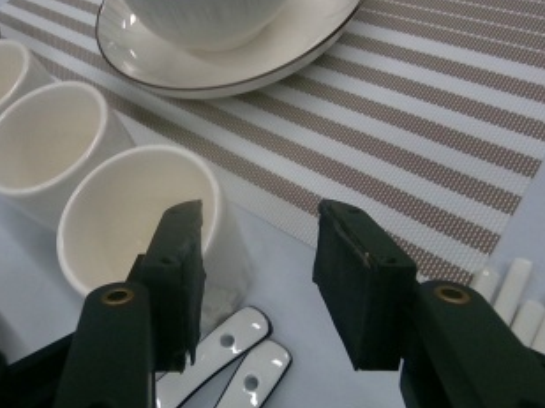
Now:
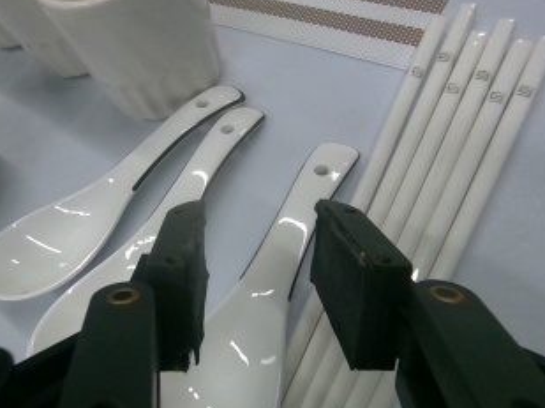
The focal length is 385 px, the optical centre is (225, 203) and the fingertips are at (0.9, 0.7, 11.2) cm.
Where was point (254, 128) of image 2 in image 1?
[281, 380]
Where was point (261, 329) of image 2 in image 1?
out of view
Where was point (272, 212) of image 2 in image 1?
out of view
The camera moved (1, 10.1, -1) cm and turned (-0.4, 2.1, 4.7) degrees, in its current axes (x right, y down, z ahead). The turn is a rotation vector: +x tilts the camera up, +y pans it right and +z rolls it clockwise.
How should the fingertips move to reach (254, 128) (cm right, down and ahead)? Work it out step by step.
Same point in image 1: (281, 380)
Lens distortion: small
Without the rotation = (281, 380) rotated by (0.4, -2.1, -4.7) degrees = (281, 371)
Shift in y = 371 - 128 = 243 px
Pixels from centre = 371 - 203 = 168 px
Depth = (focal length * move down - pixels from centre * move ahead) / shift = (385 * 10.1 - 168 * (-1)) / 243 = (3888.5 - (-168)) / 243 = 4056.5 / 243 = 16.7 cm
Right of the camera = (x - centre x) * depth / focal length = (254 - 225) * 16.7 / 385 = 1.3 cm
Down from the camera = (y - centre y) * depth / focal length = (128 - 203) * 16.7 / 385 = -3.3 cm
Offset = (right, down, depth) - fingertips = (1.3, -3.3, 16.7) - (0.9, 0.7, 11.2) = (0.4, -4.0, 5.5) cm
Is that point where the fingertips would close? no
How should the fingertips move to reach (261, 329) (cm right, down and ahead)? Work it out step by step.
Same point in image 1: out of view, so can't triangulate
Depth ≈ 12.7 cm
Right of the camera = (x - centre x) * depth / focal length = (261 - 225) * 12.7 / 385 = 1.2 cm
Down from the camera = (y - centre y) * depth / focal length = (329 - 203) * 12.7 / 385 = 4.2 cm
Offset = (right, down, depth) - fingertips = (1.2, 4.2, 12.7) - (0.9, 0.7, 11.2) = (0.3, 3.5, 1.5) cm
Is that point where the fingertips would close? no
